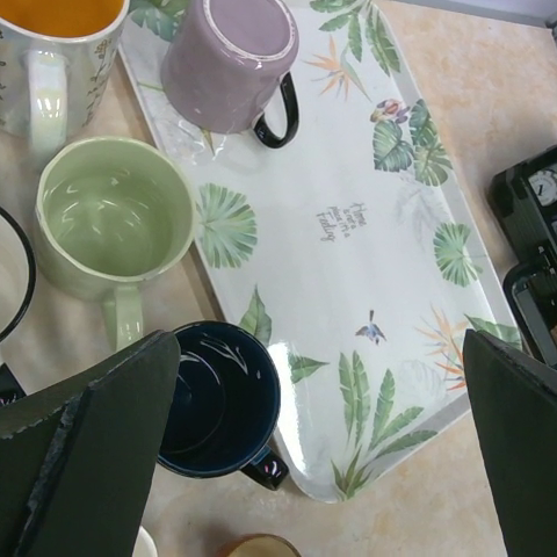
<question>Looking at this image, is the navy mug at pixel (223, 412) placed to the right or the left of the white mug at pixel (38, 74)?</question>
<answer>Right.</answer>
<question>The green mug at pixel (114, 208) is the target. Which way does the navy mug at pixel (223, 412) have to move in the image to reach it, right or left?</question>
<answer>Left.</answer>
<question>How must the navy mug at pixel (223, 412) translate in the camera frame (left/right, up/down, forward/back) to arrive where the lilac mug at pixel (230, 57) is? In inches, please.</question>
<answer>0.0 in right, then 9.5 in up, then 0.7 in forward.</answer>
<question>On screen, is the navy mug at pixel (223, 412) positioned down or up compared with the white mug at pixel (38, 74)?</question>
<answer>Down.</answer>
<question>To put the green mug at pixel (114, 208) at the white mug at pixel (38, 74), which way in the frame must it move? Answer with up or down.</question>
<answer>Up.</answer>
